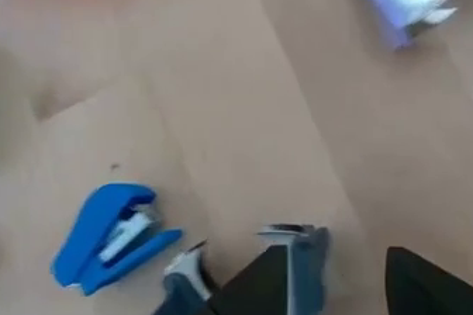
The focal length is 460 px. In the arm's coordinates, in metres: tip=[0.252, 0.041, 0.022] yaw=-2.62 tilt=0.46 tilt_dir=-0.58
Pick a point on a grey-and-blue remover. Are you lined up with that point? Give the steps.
Grey-and-blue remover: pixel (299, 305)
Where the gripper would land: (356, 251)
Gap right in the image: about -0.015 m
Gap up in the image: about -0.013 m
Image right, in the arm's axes = (cos(yaw), sin(yaw)) = (cos(-2.62), sin(-2.62)) = (-0.867, -0.498)
Image up, in the arm's axes = (-sin(yaw), cos(yaw)) = (0.498, -0.867)
Move = gap right * image right + gap up * image up = -0.015 * (-0.867, -0.498) + (-0.013) * (0.498, -0.867) = (0.007, 0.019) m
Goal = tip + move = (0.252, 0.041) + (0.007, 0.019) = (0.259, 0.060) m
Length of the move = sqrt(0.007^2 + 0.019^2) = 0.02025 m
Lined up (within 0.02 m)? 0.02025 >= 0.02, so no
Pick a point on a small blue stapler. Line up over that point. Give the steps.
Small blue stapler: pixel (110, 235)
Where the gripper would land: (356, 251)
Gap right in the image: about -0.078 m
Gap up in the image: about 0.005 m
Image right, in the arm's axes = (cos(yaw), sin(yaw)) = (cos(-2.62), sin(-2.62)) = (-0.867, -0.498)
Image up, in the arm's axes = (-sin(yaw), cos(yaw)) = (0.498, -0.867)
Move = gap right * image right + gap up * image up = -0.078 * (-0.867, -0.498) + 0.005 * (0.498, -0.867) = (0.070, 0.035) m
Goal = tip + move = (0.252, 0.041) + (0.070, 0.035) = (0.322, 0.076) m
Length of the move = sqrt(0.070^2 + 0.035^2) = 0.078 m
Lined up to begin with (within 0.02 m)? 0.078 >= 0.02, so no
